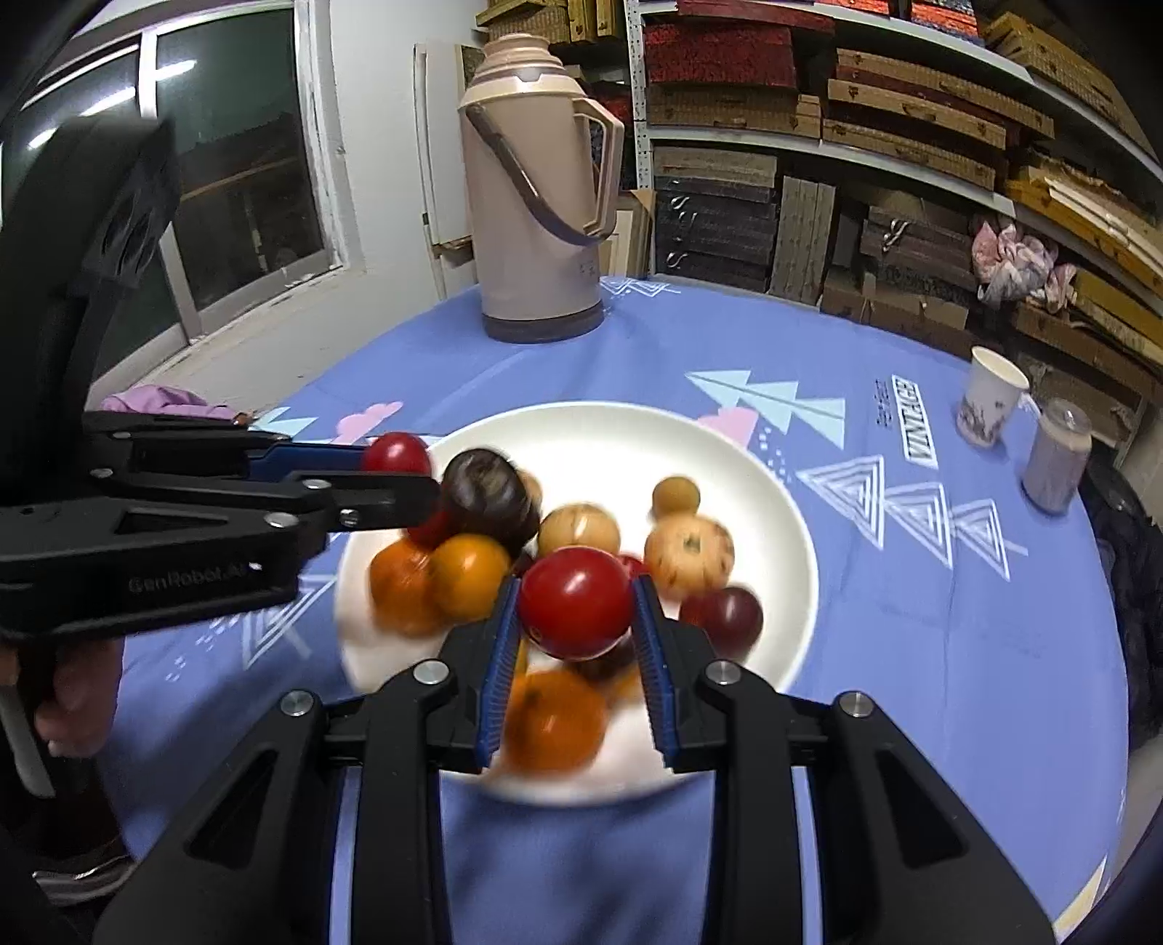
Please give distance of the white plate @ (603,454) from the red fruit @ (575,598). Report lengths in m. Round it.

about 0.21 metres

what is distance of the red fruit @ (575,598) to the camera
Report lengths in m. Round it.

about 0.10 metres

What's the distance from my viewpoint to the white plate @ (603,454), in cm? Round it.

about 31 centimetres

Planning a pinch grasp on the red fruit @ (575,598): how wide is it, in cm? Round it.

about 3 centimetres

